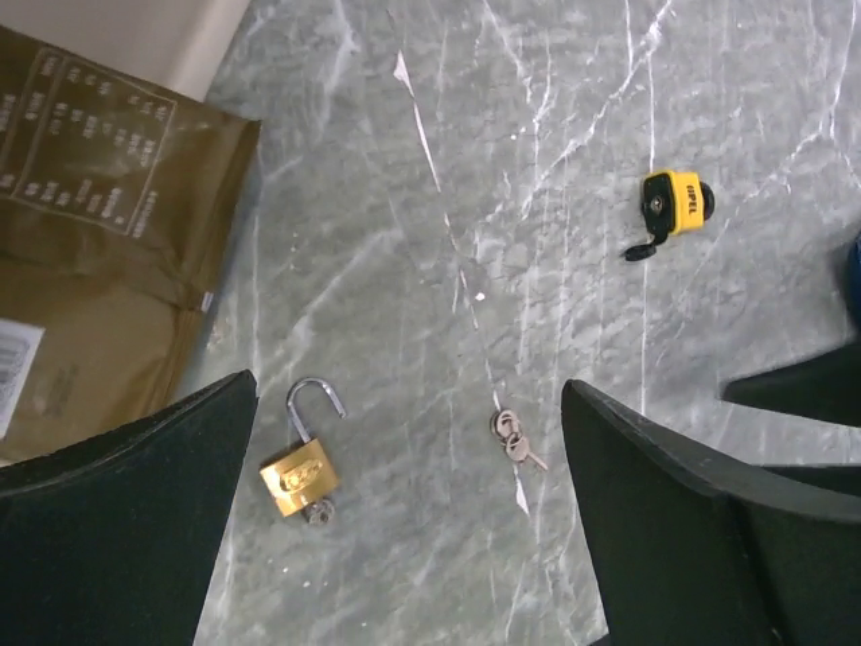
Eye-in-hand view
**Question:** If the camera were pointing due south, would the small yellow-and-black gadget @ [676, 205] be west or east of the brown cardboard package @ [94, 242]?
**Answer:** West.

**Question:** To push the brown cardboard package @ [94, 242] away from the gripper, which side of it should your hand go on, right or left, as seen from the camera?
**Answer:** Right.

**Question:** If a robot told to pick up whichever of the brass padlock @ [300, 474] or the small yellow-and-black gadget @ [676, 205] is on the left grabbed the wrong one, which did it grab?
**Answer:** The small yellow-and-black gadget.

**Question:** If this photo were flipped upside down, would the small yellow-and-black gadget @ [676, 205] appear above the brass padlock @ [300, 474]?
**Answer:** No.

